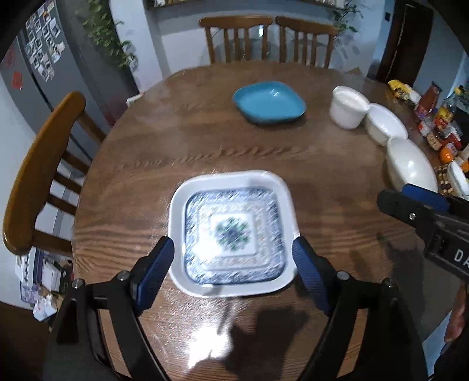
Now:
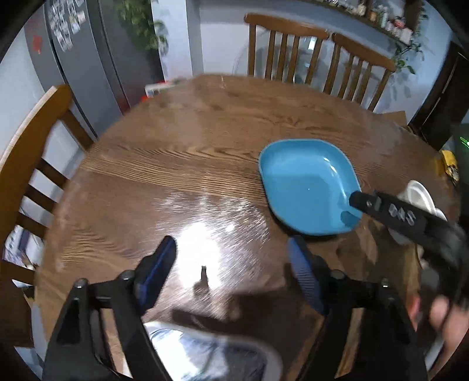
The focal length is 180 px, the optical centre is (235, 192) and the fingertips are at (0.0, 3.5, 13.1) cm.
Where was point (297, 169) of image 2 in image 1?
[260, 99]
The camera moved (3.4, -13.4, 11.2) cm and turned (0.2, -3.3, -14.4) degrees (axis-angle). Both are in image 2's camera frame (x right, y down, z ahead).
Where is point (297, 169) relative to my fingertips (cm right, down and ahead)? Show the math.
Same point in image 1: (260, 99)
Lens distortion: too large to triangulate
Depth ≈ 22.3 cm
Right of the camera ≈ 8.1 cm
Down from the camera ≈ -3.0 cm
Offset = (right, down, depth) - fingertips = (8.1, -3.0, 22.3) - (0.0, 3.5, 13.1) = (8.1, -6.5, 9.2) cm
If I closed now, would that point be between the fingertips? no
